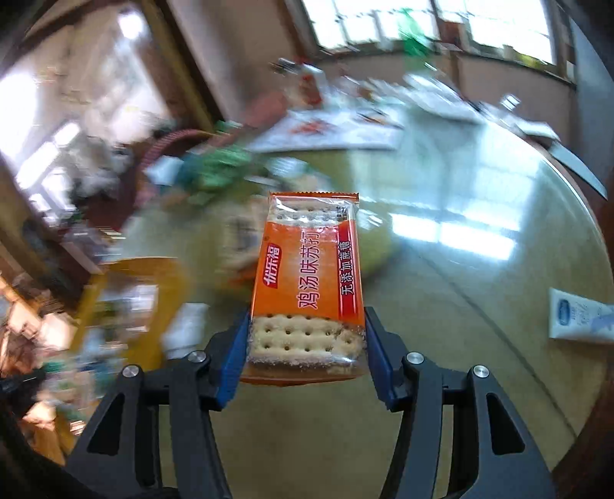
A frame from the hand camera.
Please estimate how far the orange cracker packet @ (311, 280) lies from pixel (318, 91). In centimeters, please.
74.3 centimeters
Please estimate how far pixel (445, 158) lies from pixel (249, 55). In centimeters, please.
169.2 centimeters
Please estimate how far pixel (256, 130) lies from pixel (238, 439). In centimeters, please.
68.6 centimeters
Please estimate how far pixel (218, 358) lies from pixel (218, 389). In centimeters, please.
1.3 centimeters
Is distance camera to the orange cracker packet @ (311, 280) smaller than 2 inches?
no
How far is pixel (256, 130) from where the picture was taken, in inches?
23.6 inches
